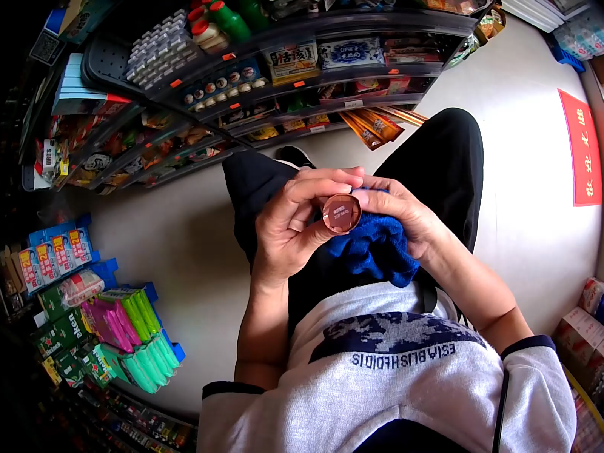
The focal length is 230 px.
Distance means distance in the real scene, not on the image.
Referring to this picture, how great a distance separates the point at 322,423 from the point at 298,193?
18.5cm

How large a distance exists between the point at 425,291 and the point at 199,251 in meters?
1.129

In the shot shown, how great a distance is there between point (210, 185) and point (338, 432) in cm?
111.9

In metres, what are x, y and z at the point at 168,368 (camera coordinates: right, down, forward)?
(-0.853, 0.851, 1.069)

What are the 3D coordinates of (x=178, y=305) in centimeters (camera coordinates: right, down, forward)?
(-75.6, 46.1, 121.2)

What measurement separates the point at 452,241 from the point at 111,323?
1.432m

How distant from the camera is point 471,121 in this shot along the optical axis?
327 millimetres

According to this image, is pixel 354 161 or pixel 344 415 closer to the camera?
pixel 344 415

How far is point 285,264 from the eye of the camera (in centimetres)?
21.4

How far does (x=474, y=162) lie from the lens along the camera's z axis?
32.3 cm

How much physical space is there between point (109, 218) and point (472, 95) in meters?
2.296

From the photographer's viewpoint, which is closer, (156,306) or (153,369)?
(153,369)

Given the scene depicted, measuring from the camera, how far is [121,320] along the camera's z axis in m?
0.907

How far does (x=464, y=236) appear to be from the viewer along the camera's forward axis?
1.038 feet

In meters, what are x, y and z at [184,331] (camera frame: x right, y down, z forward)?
(-0.760, 0.645, 1.229)

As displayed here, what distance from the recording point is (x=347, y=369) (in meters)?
0.169

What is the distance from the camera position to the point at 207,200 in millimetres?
1090

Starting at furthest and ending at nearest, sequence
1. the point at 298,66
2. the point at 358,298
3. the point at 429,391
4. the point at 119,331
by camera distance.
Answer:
1. the point at 119,331
2. the point at 298,66
3. the point at 358,298
4. the point at 429,391

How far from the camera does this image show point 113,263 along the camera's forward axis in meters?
1.229

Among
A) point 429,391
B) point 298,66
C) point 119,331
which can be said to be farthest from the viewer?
point 119,331

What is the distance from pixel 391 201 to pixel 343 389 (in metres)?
0.175

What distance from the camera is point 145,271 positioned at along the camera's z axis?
1.219 m

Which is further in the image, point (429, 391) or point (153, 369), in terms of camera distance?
point (153, 369)
